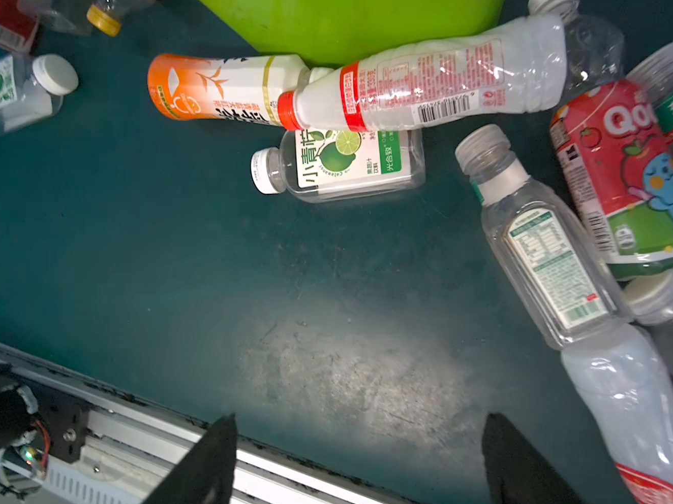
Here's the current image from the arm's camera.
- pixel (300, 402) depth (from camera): 14.0 inches
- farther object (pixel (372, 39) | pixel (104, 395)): Pixel (104, 395)
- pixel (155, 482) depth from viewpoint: 16.1 inches
